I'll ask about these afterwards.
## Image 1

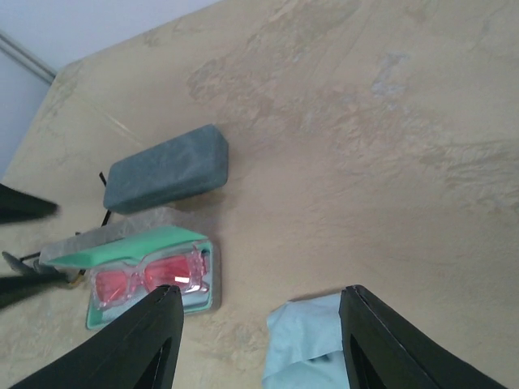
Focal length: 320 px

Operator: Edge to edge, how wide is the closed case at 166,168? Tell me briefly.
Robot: Just about 7.1 cm.
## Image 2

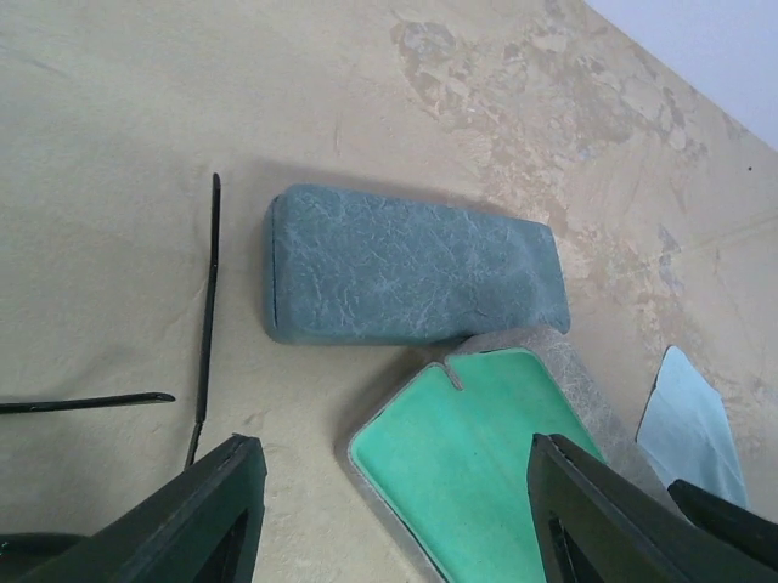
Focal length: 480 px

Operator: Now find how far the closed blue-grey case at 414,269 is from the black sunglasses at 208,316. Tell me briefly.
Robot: Around 8.9 cm.
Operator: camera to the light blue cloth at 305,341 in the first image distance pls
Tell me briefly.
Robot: About 22.8 cm from the camera.
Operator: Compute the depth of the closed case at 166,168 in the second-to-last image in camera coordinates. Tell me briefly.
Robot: Approximately 35.3 cm.
